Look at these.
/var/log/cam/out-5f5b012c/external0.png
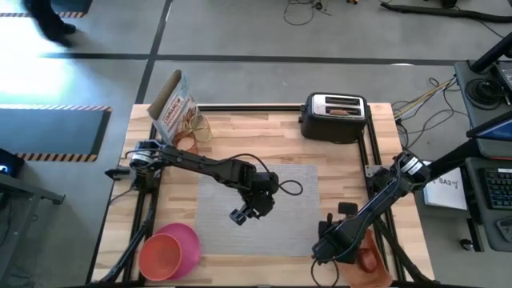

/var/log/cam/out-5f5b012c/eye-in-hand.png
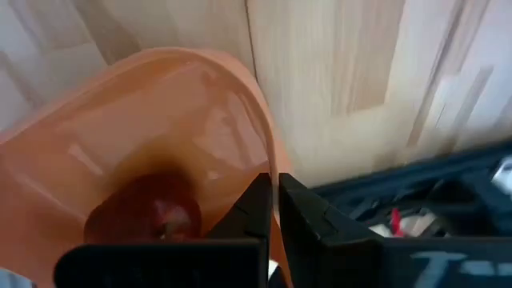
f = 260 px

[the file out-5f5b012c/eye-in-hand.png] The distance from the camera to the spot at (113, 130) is 6 inches.
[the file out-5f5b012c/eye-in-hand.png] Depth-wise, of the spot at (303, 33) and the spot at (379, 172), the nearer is the spot at (303, 33).
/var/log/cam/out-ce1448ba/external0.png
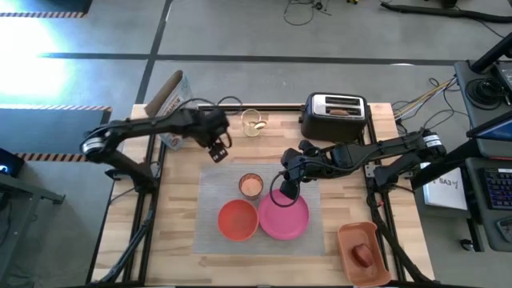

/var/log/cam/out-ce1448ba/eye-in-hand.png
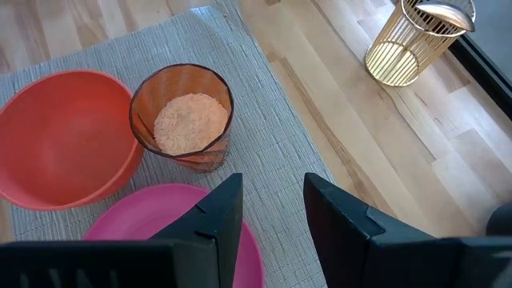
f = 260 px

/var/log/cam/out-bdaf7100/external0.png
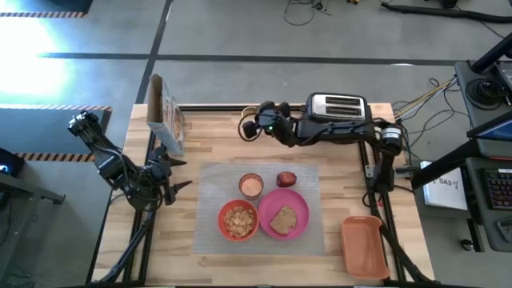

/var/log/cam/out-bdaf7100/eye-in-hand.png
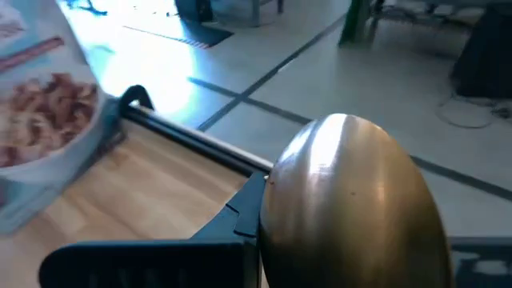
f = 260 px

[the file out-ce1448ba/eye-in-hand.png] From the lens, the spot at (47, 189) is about 11 inches away.
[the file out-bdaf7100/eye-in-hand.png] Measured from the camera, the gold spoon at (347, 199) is 2 inches away.
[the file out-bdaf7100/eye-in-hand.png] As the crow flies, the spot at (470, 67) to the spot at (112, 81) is 116 inches.
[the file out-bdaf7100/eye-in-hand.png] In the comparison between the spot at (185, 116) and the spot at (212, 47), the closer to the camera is the spot at (185, 116).
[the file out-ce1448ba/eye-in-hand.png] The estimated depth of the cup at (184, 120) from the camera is 10 inches.
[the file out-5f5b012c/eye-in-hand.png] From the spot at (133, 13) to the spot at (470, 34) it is 9 inches.
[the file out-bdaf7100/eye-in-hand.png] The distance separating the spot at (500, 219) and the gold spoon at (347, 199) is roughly 66 inches.
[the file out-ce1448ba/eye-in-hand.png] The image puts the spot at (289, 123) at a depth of 13 inches.
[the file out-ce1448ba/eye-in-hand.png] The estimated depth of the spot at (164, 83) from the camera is 10 inches.
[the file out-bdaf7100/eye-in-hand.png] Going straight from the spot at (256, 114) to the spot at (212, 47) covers 51 inches.
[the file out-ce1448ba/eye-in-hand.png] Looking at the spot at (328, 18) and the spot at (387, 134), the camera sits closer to the spot at (387, 134).
